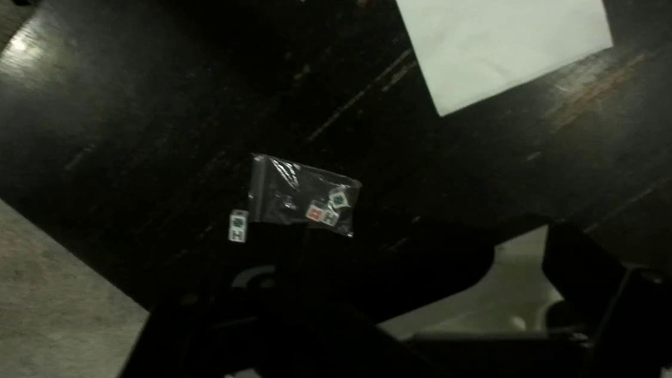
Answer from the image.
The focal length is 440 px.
I'm trying to figure out if the spot at pixel <626, 280> or the black tabletop at pixel <170, 116> is closer to the camera. Which?
A. the black tabletop at pixel <170, 116> B. the spot at pixel <626, 280>
B.
Give me the depth of the packet at pixel <306, 197>.
A. 268 millimetres B. 477 millimetres
B.
What's the 3D distance the spot at pixel <560, 159> to the spot at pixel <82, 21>?
A. 206 millimetres B. 491 millimetres C. 318 millimetres
B.
please estimate depth for the spot at pixel <82, 21>
A. 227 millimetres B. 427 millimetres C. 64 millimetres D. 120 millimetres
B.
i need the depth for the spot at pixel <270, 183>
A. 1007 millimetres B. 690 millimetres C. 325 millimetres D. 474 millimetres
D.
Answer this for the image: the spot at pixel <177, 262> closer to the camera than the spot at pixel <560, 159>?
A. No B. Yes
A.
